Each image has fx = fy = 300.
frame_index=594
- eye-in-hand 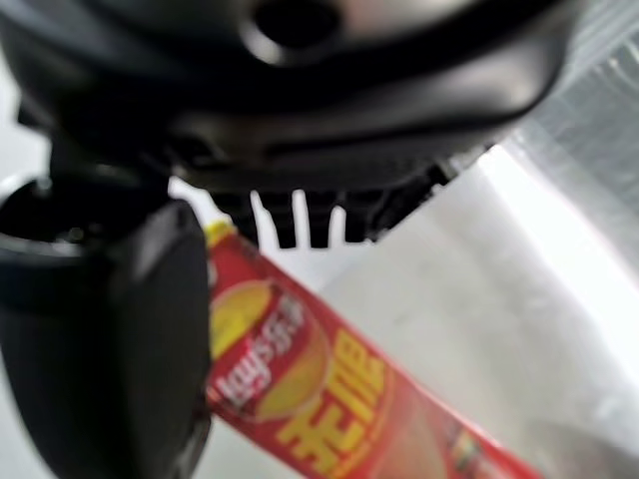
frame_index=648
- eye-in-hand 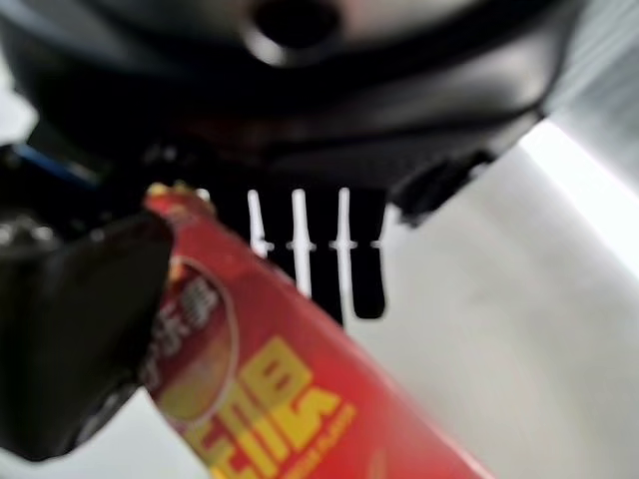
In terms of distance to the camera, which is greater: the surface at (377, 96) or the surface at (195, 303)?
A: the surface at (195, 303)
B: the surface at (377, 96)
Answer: A
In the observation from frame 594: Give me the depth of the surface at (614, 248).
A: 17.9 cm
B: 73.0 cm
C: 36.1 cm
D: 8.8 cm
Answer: A
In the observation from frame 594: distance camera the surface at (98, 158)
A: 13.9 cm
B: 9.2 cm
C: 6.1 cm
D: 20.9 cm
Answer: C
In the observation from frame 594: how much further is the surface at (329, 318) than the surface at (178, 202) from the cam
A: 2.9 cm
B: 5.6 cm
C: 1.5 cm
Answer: B
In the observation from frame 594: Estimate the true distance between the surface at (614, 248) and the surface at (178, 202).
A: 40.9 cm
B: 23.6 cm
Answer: B
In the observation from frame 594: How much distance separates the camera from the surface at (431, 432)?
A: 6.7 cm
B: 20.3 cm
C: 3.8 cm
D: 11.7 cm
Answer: D
